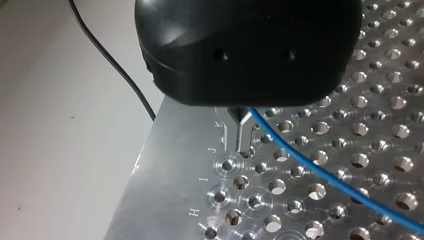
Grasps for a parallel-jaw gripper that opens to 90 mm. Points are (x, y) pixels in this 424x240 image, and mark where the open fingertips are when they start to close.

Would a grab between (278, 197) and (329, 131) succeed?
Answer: No

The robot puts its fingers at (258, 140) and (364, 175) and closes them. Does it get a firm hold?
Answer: Yes

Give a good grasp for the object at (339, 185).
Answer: [[257, 146], [359, 182]]

